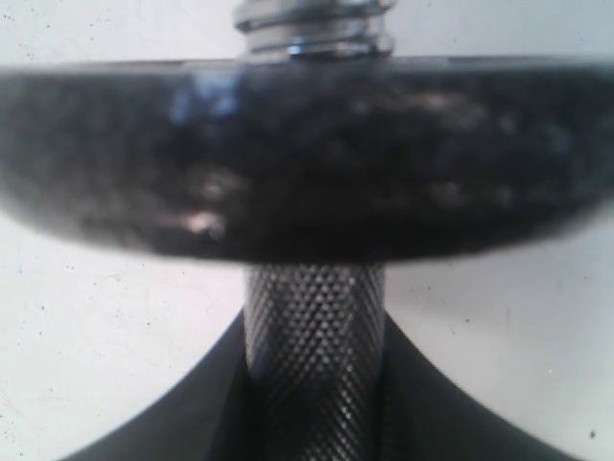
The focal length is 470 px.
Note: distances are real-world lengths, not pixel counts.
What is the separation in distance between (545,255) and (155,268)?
0.125 meters

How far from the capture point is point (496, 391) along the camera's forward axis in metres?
0.139

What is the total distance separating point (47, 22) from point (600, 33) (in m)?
0.175

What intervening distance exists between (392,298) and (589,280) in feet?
0.173

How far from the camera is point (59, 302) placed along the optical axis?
7.20 inches

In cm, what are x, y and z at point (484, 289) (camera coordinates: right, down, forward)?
(5.2, 2.3, 13.6)

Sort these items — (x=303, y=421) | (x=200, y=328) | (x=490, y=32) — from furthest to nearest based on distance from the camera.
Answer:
(x=200, y=328) > (x=490, y=32) > (x=303, y=421)

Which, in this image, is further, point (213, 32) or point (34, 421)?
point (34, 421)

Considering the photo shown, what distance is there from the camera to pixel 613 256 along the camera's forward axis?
0.414 feet

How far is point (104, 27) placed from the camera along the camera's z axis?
0.163 metres

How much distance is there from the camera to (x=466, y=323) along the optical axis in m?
0.139

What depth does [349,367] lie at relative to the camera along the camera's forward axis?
0.267 ft

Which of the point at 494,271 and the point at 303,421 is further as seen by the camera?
the point at 494,271

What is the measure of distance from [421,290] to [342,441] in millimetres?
69

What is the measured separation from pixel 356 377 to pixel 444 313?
0.067 meters

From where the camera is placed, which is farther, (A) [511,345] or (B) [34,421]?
(B) [34,421]

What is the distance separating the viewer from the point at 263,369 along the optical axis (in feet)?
0.276

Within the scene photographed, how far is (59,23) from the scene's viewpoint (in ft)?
0.553

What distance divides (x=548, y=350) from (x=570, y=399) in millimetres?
15

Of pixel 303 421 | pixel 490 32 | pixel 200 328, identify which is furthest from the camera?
pixel 200 328

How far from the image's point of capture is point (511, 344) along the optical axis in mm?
136

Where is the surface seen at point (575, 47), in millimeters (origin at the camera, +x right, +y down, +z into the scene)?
(69, -41, 122)

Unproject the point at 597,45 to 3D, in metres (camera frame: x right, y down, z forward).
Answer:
(0.074, -0.041, 0.121)
